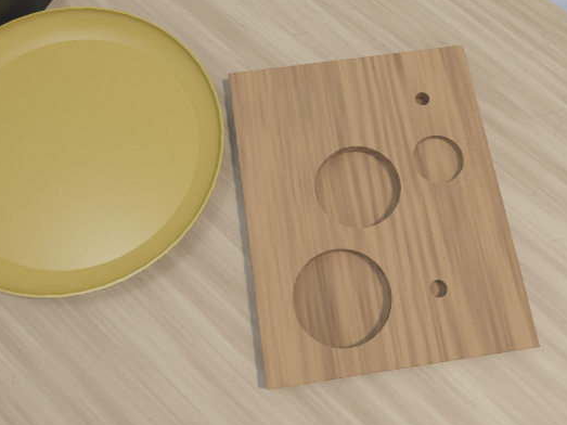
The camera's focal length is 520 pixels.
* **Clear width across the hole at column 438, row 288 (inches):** 0.3
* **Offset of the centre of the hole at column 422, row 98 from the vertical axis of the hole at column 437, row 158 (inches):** 1.4
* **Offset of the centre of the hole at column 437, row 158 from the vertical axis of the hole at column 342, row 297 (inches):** 3.5
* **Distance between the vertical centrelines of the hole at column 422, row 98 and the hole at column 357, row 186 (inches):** 2.4
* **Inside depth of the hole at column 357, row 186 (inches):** 0.3
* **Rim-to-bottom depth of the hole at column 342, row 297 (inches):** 0.3
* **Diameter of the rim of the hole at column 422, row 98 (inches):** 0.3
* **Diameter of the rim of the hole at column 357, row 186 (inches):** 1.7
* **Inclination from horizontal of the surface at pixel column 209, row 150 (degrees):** 23
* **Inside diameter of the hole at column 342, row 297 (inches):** 1.9
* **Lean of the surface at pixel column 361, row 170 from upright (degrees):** 90
